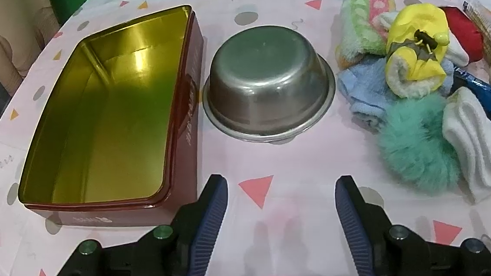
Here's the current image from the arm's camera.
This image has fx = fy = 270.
Operator: How wide should I open the fingers to get around the bowl?
Robot: 0.114 metres, roughly.
Operator: How far from the camera would you say the bowl is?
Robot: Maybe 0.212 metres.
